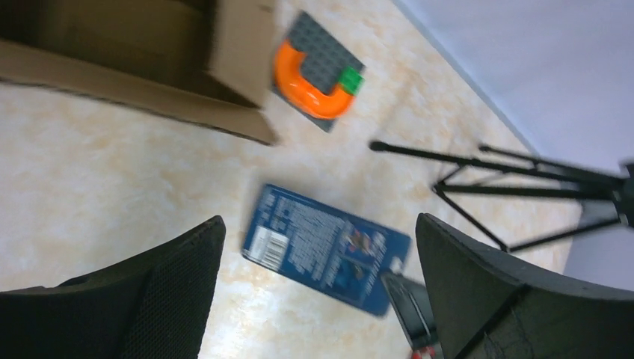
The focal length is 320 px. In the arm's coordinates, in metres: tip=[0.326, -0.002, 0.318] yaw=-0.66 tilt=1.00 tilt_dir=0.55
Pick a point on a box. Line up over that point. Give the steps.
Box: pixel (166, 56)
Spot straight below the gripper: (209, 201)
Gap right in the image ≈ -0.055 m
Gap up in the image ≈ 0.175 m
Image right, in the arm's axes = (cos(yaw), sin(yaw)) = (cos(-0.66), sin(-0.66)) = (0.790, -0.613)
Image up, in the arm's axes = (-sin(yaw), cos(yaw)) = (0.613, 0.790)
Move = gap right × image right + gap up × image up = -0.055 × (0.790, -0.613) + 0.175 × (0.613, 0.790) = (0.064, 0.172) m
Target = tip + move = (0.326, -0.002) + (0.064, 0.172) = (0.390, 0.170) m
Length of the move = √(0.064² + 0.172²) = 0.184 m
Lined up already (within 0.02 m)? 0.184 ≥ 0.02, so no
